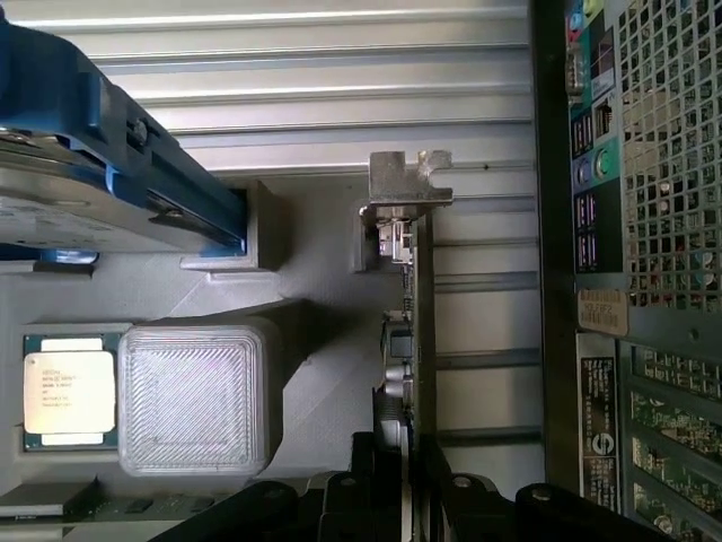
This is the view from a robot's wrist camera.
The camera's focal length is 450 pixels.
Tell me how far into the scene the spot at pixel (317,224) sits, measured from the camera. Use cm.
Answer:
approx. 21.8cm
how far apart the spot at pixel (553,465) and the grey holder at (317,328)
Use cm.
Answer:
approx. 12.7cm
does the grey holder at (317,328) sit further than 40cm away from the lens
Answer:
no
Looking at this photo, is the spot at pixel (675,396) or the spot at pixel (89,45) farther from where the picture was taken?
Answer:
the spot at pixel (89,45)
how far apart the spot at pixel (672,95) and the spot at pixel (317,224)
Use cm.
Answer:
approx. 14.7cm
camera to the spot at pixel (672,95) distance pls
Use cm.
Answer:
approx. 13.9cm
Depth reading at the spot at pixel (178,473)? Use cm.
Answer:
approx. 7.9cm
